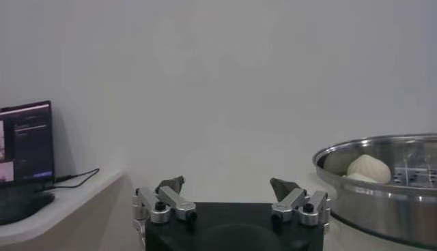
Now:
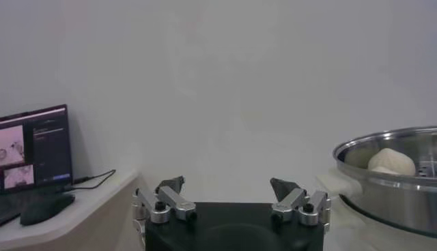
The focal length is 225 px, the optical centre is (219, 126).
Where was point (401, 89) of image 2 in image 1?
[383, 98]
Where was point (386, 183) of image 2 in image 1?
[359, 190]
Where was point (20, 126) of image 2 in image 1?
[1, 122]
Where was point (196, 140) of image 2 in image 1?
[183, 141]
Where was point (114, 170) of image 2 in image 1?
[98, 169]
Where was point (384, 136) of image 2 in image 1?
[363, 142]
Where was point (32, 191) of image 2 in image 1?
[11, 189]
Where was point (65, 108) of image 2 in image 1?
[48, 105]
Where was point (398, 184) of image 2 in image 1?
[371, 191]
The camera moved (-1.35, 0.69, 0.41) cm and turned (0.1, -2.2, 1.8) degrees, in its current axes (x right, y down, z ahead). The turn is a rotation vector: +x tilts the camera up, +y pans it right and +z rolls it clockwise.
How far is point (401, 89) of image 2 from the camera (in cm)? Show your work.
Same point in image 1: (383, 98)
Lens distortion: small
Without the rotation = (383, 98) rotated by (-0.1, 2.2, -1.8) degrees = (396, 92)
Shift in x = 396 − 401 = -5 px, too small to triangulate
Depth by eye ≈ 65.4 cm
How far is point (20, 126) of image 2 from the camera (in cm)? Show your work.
Same point in image 1: (1, 122)
Lens distortion: small
Without the rotation = (1, 122) rotated by (-0.1, 2.2, -1.8) degrees = (17, 129)
Shift in x = 17 − 20 = -3 px, too small to triangulate
Depth by eye ≈ 72.0 cm
